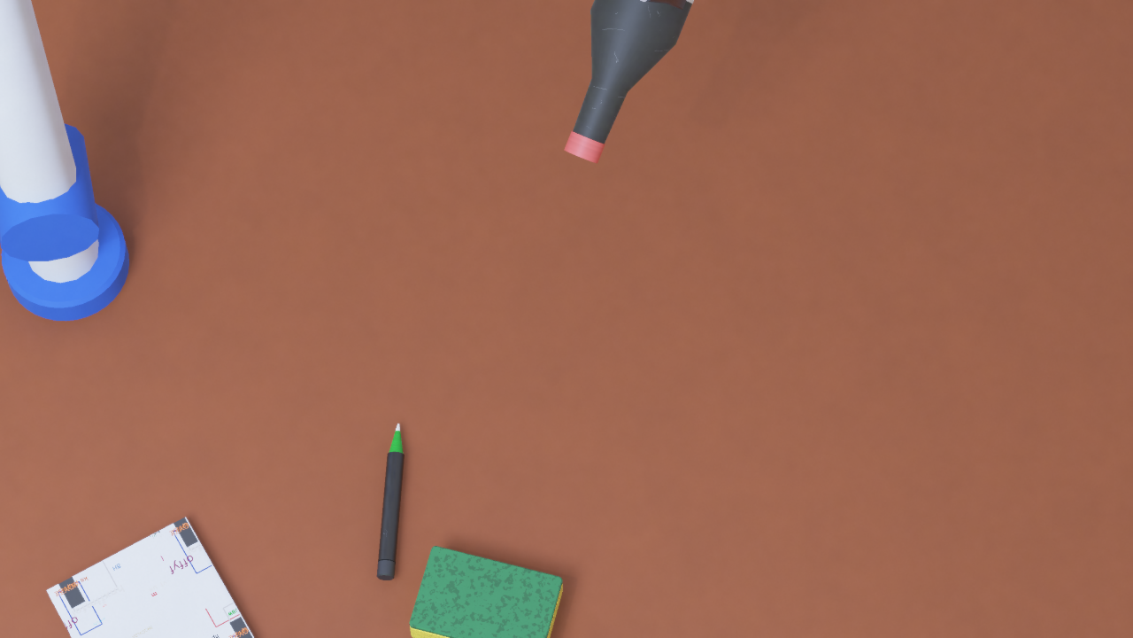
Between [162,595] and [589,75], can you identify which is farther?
[589,75]

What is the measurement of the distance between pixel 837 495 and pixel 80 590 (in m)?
0.66

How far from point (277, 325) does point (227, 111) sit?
225mm

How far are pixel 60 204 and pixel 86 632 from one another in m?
0.36

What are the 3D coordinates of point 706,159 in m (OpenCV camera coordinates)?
(0.128, -0.146, 2.646)

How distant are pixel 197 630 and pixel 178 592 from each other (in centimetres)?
3.9

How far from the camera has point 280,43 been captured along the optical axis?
2.69 metres

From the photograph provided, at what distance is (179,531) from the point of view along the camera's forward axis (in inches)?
97.42

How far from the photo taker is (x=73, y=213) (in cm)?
241.7

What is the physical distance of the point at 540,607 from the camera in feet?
7.97

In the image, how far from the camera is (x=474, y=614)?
2425 mm

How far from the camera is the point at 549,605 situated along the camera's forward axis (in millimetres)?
2429

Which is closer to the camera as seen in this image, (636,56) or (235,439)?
(636,56)

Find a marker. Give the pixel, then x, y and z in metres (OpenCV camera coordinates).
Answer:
(391, 509), at (-0.150, 0.163, 2.483)

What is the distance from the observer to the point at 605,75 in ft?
7.78

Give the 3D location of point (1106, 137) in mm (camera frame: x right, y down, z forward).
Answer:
(497, -166, 2657)

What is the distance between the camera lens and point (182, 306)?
258.0 centimetres

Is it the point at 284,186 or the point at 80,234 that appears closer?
the point at 80,234
